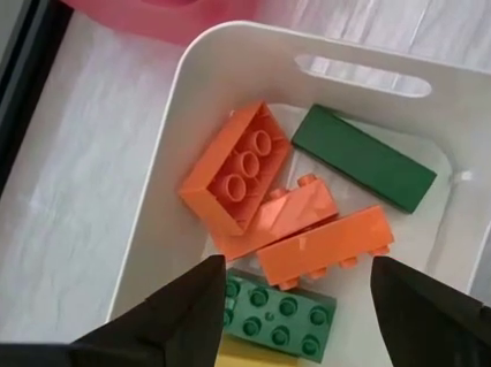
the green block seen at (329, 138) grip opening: 25 mm
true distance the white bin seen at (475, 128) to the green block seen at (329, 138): 69 mm
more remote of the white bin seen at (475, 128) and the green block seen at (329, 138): the green block
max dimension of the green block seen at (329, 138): 74 mm
